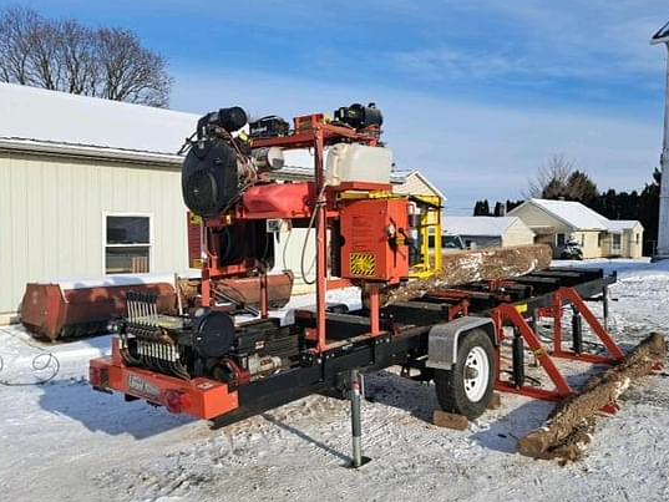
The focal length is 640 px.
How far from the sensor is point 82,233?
11999 millimetres

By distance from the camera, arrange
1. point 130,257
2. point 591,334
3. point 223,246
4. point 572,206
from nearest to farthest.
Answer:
point 223,246, point 591,334, point 130,257, point 572,206

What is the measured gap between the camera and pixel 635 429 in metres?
5.48

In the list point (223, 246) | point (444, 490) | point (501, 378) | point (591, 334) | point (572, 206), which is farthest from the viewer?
point (572, 206)

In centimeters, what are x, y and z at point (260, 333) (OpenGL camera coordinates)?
(-57, -64, -505)

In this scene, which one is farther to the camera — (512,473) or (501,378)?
(501,378)

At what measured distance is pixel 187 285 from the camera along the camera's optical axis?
35.4 ft

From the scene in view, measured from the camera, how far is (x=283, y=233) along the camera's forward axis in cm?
504

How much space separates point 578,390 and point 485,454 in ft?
6.51

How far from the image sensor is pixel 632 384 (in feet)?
22.5

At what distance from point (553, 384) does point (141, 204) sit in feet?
29.0

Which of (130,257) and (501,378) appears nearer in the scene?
(501,378)

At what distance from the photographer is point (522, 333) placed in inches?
262

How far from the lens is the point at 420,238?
5.48m

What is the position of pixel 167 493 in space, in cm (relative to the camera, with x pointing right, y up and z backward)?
(-116, -168, -448)

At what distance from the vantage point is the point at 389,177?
5.34m

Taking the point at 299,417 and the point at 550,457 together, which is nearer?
the point at 550,457

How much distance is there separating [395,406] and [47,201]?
7.99m

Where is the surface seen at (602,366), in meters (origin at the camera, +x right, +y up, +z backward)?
(3.34, -1.45, -7.95)

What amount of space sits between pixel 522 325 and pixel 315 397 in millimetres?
2282

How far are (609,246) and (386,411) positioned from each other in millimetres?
51924

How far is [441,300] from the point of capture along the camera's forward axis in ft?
23.0

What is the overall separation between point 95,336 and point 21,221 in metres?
2.58
